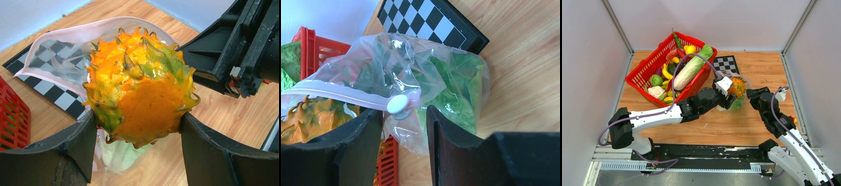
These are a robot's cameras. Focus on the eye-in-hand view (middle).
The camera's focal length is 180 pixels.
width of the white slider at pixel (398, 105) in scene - 0.6 inches
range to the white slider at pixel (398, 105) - 5.1 inches
